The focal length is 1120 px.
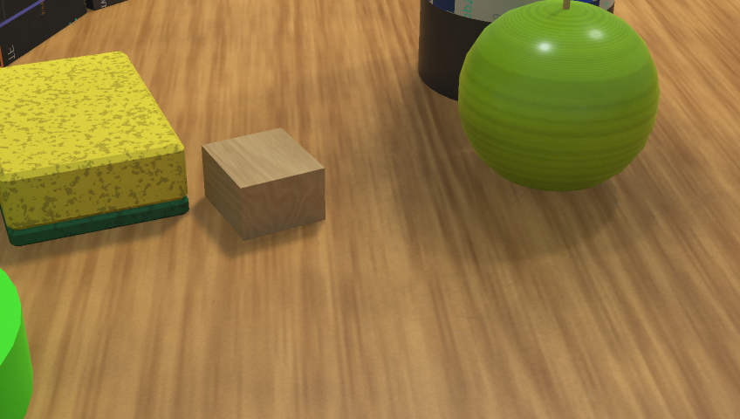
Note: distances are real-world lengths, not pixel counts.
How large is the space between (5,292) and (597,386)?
0.174 m

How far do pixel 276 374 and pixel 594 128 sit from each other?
5.65 inches

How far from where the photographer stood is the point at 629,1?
61.8cm

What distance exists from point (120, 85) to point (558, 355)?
0.683 ft

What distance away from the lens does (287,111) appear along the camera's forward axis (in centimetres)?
48.9

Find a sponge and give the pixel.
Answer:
[85,149]

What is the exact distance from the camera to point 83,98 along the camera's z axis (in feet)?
1.414

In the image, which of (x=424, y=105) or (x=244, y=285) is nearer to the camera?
(x=244, y=285)

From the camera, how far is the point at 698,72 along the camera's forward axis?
533 mm

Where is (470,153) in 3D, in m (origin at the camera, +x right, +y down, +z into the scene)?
(0.041, -0.023, 0.456)

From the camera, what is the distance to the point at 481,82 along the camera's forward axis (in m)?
0.401

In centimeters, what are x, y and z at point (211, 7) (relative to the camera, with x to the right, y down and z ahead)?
(-8.5, -10.9, 60.3)

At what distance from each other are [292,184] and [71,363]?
10.3cm

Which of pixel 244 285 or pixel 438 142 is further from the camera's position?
pixel 438 142

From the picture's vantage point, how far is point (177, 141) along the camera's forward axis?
1.310 feet

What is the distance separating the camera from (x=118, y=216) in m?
0.399

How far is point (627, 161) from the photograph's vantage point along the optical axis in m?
0.409

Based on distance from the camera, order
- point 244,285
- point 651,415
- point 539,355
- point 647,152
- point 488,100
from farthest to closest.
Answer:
point 647,152, point 488,100, point 244,285, point 539,355, point 651,415
